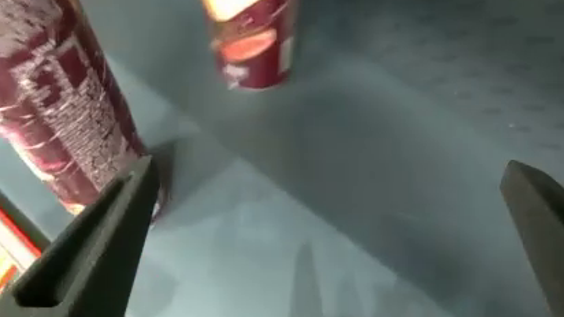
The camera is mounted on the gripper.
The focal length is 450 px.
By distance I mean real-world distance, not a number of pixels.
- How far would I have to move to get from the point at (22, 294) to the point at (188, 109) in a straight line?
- It's about 32.5 cm.
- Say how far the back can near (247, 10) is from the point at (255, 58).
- Just about 4.8 cm.
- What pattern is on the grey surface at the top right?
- It has rows of small dark slots or marks.
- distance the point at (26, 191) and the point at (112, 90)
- Around 14.9 cm, point to point.
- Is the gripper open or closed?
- The gripper is open, with its fingers wide apart.
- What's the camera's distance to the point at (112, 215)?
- Maybe 9.7 cm.
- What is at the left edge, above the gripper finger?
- It is a maroon cylindrical can with pale printed text.
